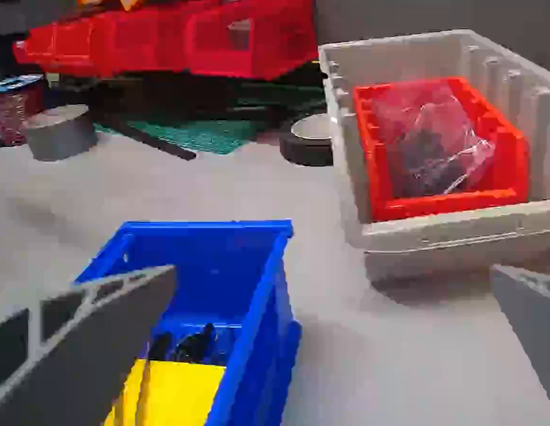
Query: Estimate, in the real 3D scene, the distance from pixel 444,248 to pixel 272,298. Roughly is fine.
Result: 10 centimeters
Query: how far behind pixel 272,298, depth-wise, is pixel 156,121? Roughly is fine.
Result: 46 centimeters
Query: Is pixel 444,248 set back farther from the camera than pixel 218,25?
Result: No
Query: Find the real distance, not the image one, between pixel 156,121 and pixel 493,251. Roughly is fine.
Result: 54 centimeters
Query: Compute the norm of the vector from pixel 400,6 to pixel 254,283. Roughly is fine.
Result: 36 centimeters
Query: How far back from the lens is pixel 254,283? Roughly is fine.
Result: 28 centimeters
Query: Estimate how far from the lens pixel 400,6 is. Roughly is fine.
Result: 47 centimeters
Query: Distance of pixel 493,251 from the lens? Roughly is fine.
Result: 28 centimeters
